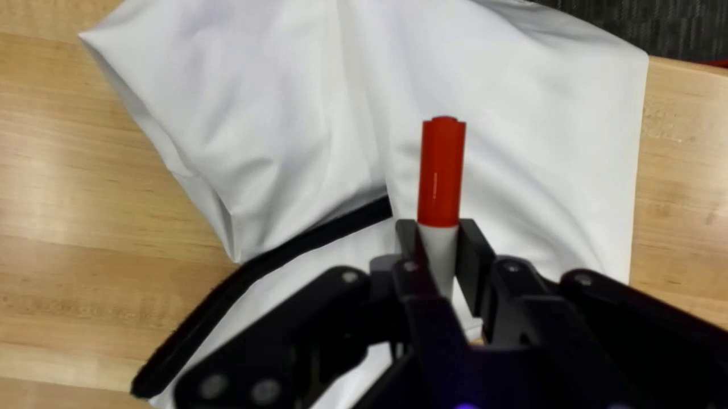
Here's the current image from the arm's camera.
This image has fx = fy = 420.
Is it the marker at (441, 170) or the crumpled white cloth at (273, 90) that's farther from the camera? The crumpled white cloth.
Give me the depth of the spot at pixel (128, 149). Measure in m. Around 0.273m.
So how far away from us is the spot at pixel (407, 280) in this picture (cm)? Around 12.0cm.
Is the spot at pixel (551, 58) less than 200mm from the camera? No.
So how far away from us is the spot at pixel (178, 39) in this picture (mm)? Around 225mm.
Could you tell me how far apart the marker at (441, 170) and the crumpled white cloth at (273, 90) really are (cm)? Around 13.7cm.
